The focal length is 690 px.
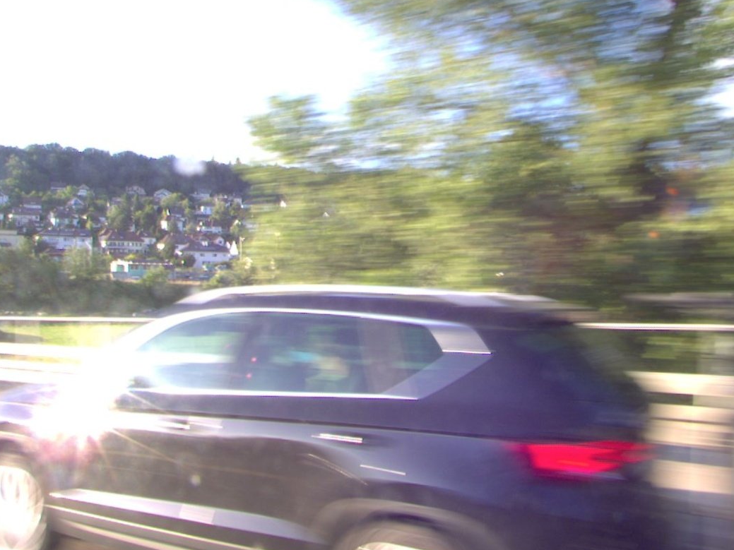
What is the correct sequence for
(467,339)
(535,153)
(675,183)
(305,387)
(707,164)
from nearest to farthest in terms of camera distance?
1. (467,339)
2. (305,387)
3. (707,164)
4. (675,183)
5. (535,153)

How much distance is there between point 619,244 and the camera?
20885 mm

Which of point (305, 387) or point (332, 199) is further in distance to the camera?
point (332, 199)

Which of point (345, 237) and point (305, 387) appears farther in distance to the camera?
point (345, 237)

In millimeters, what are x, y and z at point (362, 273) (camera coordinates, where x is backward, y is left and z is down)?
(-19160, 119, -34)

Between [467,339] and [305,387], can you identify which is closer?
[467,339]

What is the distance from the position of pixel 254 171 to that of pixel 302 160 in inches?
56.4

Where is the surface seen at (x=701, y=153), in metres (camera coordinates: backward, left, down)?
(-20.39, -9.70, -3.37)

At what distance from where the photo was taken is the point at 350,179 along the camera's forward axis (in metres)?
18.5

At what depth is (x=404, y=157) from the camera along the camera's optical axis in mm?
22466

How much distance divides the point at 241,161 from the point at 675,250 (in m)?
12.8

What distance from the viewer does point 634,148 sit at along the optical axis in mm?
20653

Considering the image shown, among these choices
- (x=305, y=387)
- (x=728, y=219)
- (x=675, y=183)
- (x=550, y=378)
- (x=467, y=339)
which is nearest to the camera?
(x=550, y=378)

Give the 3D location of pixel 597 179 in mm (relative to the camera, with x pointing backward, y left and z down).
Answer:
(-17529, -5771, -2283)

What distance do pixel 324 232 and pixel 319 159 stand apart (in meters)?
2.83

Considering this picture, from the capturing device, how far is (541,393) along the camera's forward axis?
101 inches

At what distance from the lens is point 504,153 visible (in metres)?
20.7

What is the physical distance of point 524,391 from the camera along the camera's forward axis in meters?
2.51

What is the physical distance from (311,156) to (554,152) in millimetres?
8361

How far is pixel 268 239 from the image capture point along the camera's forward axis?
64.9ft

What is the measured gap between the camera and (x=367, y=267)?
19836 millimetres

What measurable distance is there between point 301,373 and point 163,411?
779mm

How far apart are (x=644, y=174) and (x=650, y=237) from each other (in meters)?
3.90
